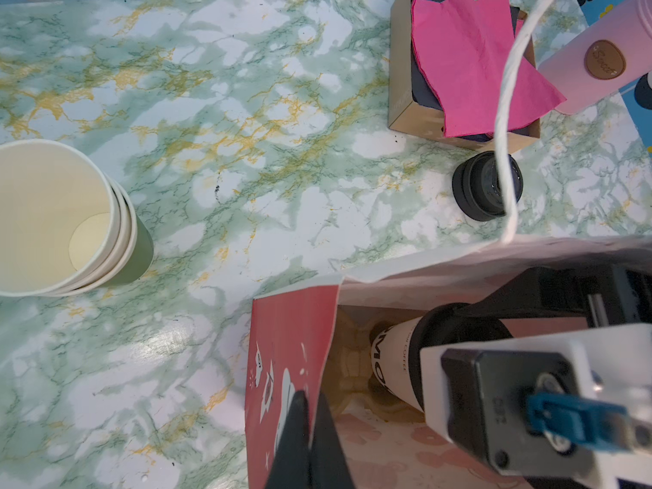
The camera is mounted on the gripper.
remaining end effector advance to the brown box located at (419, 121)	13.8 in
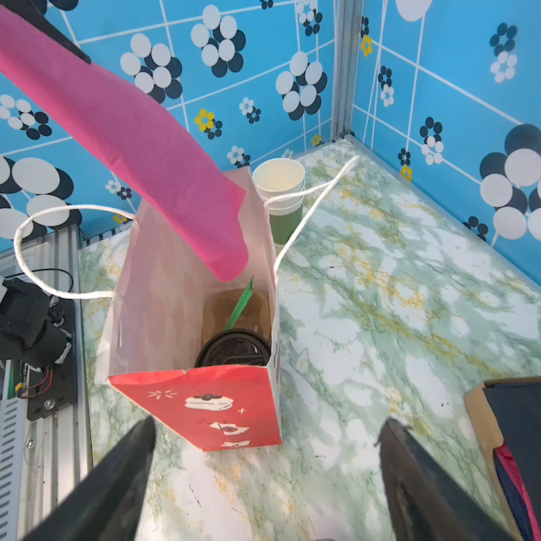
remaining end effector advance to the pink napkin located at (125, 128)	4.9 in
